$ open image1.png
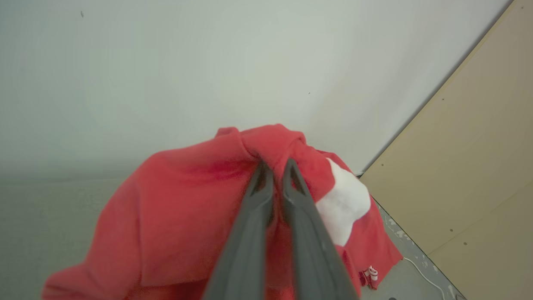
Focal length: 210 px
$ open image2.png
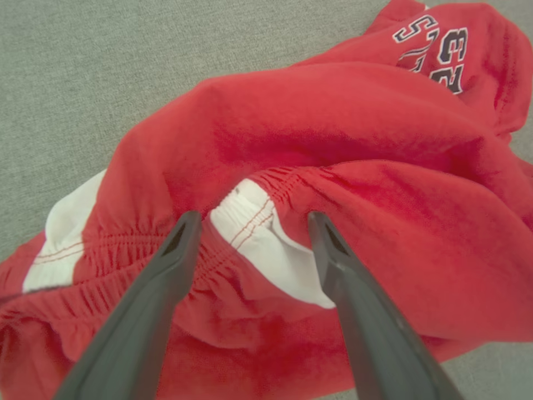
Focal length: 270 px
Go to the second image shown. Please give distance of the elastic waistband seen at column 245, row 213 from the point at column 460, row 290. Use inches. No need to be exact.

3 inches

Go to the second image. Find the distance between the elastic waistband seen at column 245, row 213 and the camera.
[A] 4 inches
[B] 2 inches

A

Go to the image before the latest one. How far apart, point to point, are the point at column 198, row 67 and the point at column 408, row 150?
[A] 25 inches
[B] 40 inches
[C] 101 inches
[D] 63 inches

B

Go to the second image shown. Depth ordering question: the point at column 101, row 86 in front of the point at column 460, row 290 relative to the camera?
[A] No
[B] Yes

A

